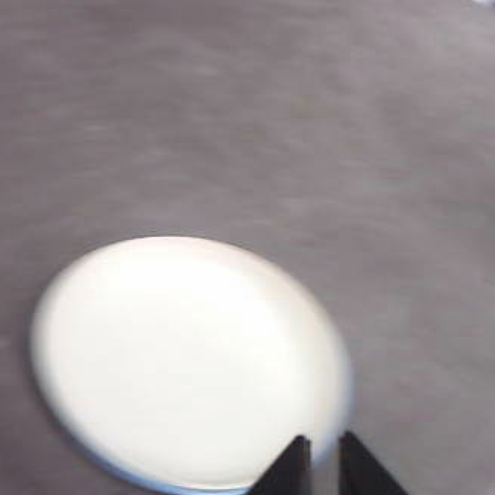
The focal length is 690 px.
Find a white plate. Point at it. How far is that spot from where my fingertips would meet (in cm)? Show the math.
Where the fingertips would meet: pixel (331, 455), depth ≈ 12.3 cm
White plate: pixel (184, 357), depth ≈ 49.0 cm
Ahead = object depth − fingertip depth = 49.0 − 12.3 = 36.7 cm
Right of the fingertips ≈ -10.1 cm
Down from the fingertips ≈ 1.9 cm
Total distance = √(ahead² + right² + down²) = √(36.7² + (-10.1)² + 1.9²) = 38.1 cm
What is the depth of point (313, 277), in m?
0.586
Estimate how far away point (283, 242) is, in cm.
60.3
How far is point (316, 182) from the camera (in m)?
0.673
